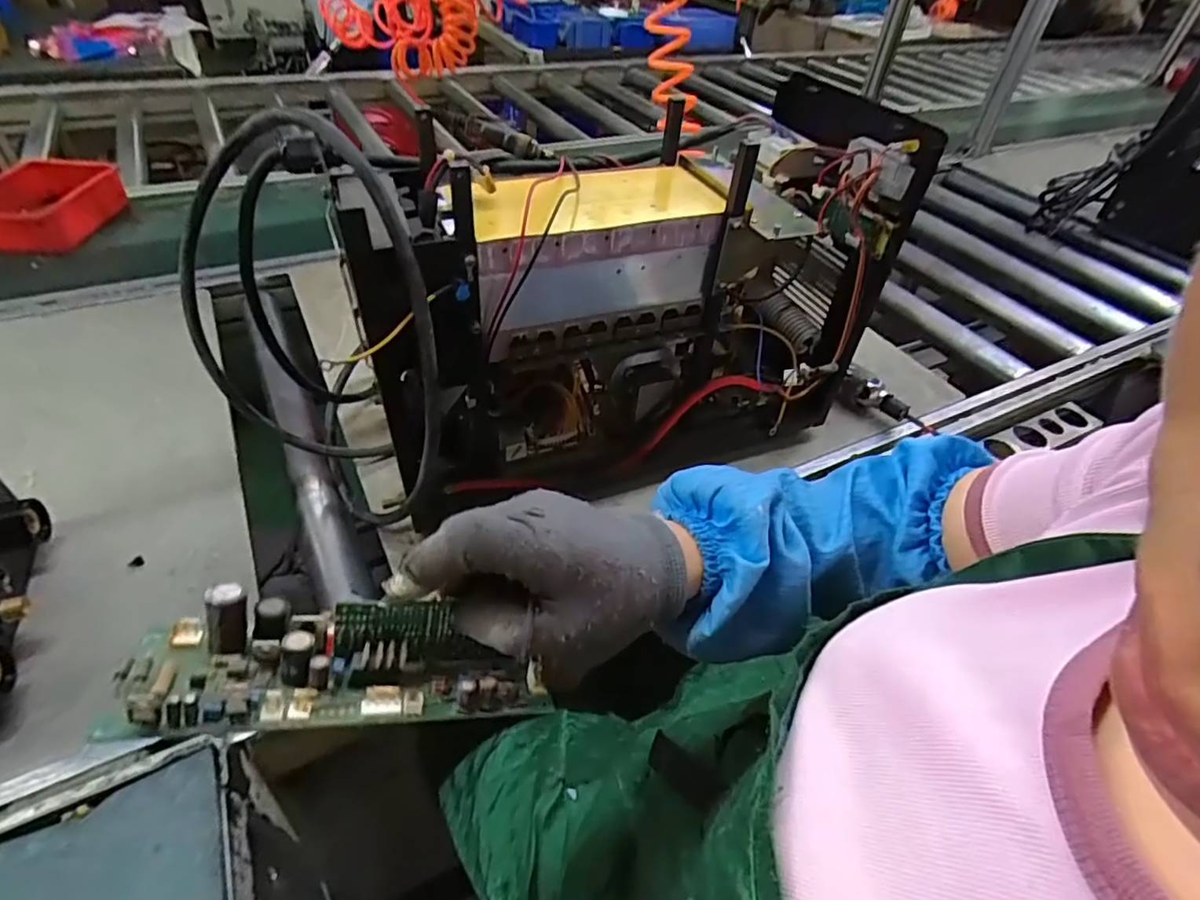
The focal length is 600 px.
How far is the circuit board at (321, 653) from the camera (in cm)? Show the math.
Opposite edges: (96, 732), (546, 708)
Real span ≈ 20.2 cm
Span in the image = sqrt((546 - 96)^2 + (732 - 708)^2) = 451 px
Distance from the camera = focal length * real span / span in the image = 600 * 20.2 / 451 = 26.9 cm
